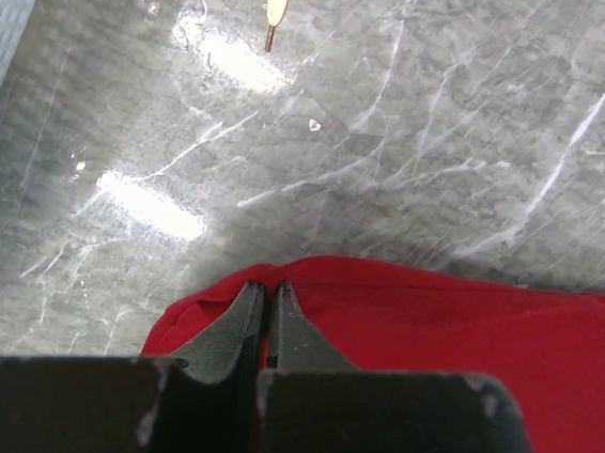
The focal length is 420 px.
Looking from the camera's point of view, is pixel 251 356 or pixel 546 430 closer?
pixel 251 356

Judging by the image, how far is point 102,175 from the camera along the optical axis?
0.249 metres

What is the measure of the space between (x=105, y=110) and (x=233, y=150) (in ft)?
0.252

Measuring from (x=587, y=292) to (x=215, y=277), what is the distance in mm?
251

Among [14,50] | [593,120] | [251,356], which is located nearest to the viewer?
[251,356]

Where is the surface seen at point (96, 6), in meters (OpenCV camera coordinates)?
(-0.111, -0.119, 0.224)

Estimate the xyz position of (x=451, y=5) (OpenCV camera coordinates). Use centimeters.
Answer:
(8.2, -12.2, 23.5)

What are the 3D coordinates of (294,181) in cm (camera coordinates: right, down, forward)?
(-0.5, -2.8, 25.6)

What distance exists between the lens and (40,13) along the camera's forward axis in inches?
8.79

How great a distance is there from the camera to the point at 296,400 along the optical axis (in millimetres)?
31

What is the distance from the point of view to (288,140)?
0.819 feet

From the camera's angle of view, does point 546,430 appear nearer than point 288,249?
No

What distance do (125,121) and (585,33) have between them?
268 millimetres

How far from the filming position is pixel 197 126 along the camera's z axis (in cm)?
24.4

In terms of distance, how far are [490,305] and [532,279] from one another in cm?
5.4

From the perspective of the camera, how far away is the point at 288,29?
23.3 centimetres

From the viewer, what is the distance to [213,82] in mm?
238

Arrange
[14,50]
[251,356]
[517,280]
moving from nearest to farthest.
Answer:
[251,356], [14,50], [517,280]

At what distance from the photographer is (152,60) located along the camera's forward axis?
23.3 centimetres

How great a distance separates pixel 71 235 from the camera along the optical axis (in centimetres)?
25.7

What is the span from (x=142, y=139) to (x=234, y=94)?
60mm

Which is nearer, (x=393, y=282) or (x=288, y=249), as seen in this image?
(x=393, y=282)

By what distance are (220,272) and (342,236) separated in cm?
8.2
